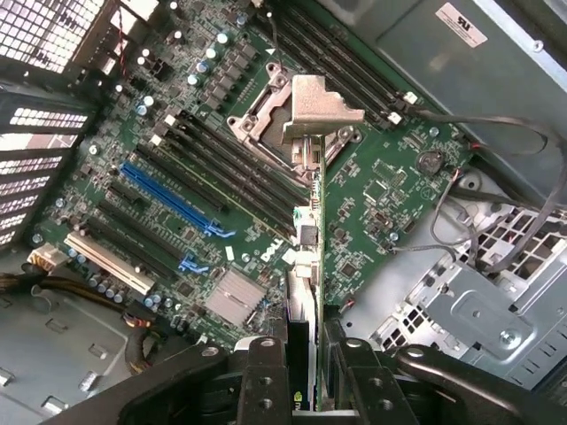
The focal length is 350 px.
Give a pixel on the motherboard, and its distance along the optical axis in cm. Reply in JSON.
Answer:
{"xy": [391, 196], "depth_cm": 32.2}

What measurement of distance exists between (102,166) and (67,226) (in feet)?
0.215

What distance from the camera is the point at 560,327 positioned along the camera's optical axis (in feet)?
0.873

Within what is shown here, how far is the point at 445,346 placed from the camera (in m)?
0.291

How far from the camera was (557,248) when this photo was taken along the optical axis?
0.855 ft

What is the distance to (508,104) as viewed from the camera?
0.745ft

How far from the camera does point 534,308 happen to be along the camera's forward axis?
263 mm

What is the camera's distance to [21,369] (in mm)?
230

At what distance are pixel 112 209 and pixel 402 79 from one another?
0.917 ft

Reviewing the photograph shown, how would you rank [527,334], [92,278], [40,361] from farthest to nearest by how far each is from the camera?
[92,278] → [527,334] → [40,361]

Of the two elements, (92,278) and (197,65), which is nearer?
(197,65)

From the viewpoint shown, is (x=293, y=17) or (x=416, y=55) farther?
(x=293, y=17)

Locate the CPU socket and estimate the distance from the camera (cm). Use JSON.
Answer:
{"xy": [267, 119], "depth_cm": 29.7}

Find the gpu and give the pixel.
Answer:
(310,234)

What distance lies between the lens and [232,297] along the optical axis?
1.074 ft

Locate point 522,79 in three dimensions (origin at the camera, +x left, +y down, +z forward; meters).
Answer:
(-0.136, -0.078, 0.196)

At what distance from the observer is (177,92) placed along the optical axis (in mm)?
295

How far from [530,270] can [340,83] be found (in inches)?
8.43

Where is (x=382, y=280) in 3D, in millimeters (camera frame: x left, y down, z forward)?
(-103, 65, 359)

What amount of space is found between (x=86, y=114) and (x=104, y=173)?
0.052 metres
